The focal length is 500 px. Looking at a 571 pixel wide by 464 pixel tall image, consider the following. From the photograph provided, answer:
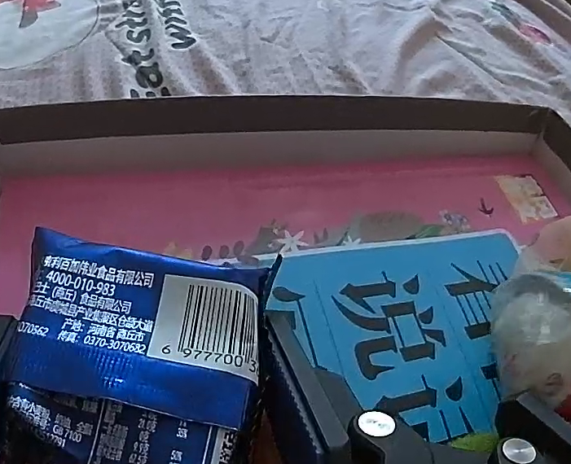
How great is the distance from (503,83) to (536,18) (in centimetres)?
20.7

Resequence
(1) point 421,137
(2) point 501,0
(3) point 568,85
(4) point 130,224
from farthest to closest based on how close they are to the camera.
(2) point 501,0 → (3) point 568,85 → (1) point 421,137 → (4) point 130,224

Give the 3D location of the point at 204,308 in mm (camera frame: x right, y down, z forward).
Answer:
(-17, 16, 105)

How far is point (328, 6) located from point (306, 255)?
241mm

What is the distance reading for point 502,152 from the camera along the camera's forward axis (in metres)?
0.267

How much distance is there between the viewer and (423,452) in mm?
76

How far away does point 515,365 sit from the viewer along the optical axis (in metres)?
0.128

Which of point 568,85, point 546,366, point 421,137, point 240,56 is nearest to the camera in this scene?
point 546,366

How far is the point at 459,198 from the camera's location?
23.7cm

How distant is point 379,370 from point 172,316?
9.1 cm

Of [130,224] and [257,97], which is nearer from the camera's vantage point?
[130,224]

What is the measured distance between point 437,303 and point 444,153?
0.094 metres

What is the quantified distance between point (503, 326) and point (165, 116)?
0.489 feet

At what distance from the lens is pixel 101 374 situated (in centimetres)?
8.8

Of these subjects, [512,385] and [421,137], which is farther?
[421,137]

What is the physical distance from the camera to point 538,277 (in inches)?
5.37

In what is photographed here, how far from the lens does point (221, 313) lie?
105 mm

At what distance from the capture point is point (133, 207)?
0.619 ft

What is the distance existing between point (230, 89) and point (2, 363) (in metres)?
0.201

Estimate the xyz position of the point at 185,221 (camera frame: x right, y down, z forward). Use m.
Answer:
(-0.038, -0.004, 0.191)

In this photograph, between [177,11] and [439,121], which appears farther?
[177,11]

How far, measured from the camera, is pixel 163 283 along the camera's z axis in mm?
106

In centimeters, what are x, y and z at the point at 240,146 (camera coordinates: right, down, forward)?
(-1.9, -3.6, 21.4)
